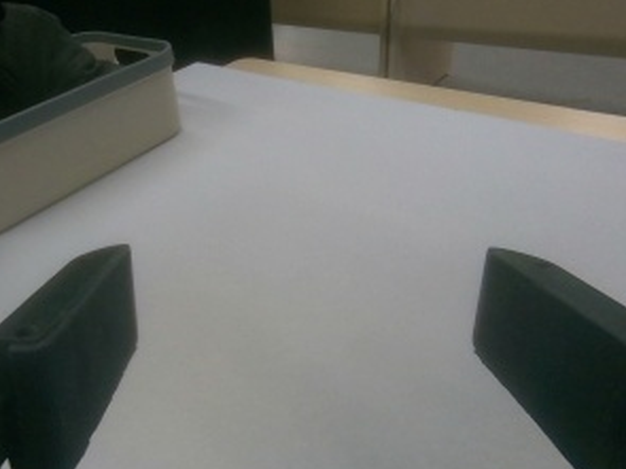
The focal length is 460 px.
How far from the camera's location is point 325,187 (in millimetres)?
397

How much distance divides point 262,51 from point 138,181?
1.208 meters

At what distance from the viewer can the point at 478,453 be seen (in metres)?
0.219

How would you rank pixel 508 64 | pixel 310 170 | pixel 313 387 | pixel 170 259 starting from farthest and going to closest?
pixel 508 64 > pixel 310 170 > pixel 170 259 > pixel 313 387

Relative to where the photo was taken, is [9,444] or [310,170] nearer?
[9,444]

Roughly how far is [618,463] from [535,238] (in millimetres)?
282

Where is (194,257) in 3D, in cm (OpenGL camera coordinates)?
(-8.8, -1.7, -33.3)

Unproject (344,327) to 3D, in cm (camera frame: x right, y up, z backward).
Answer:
(1.8, -5.6, -27.9)

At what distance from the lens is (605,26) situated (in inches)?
57.54

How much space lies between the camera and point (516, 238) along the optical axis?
33.4 centimetres

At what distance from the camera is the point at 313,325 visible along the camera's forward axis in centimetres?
28.0

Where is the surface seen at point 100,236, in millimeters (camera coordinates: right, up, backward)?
(-172, -2, -358)

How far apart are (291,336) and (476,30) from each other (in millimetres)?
1680

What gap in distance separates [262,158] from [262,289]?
0.175m

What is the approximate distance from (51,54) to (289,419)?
1.274 feet

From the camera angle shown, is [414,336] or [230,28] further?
[230,28]

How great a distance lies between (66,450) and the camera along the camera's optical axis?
6.5cm

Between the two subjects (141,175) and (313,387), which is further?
(141,175)

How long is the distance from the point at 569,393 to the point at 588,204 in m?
0.326

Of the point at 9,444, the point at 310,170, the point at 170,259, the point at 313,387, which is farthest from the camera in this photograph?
the point at 310,170

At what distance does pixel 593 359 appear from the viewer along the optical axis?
7.3 centimetres

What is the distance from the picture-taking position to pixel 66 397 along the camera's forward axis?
2.54 inches

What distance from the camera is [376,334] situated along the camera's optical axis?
0.274m
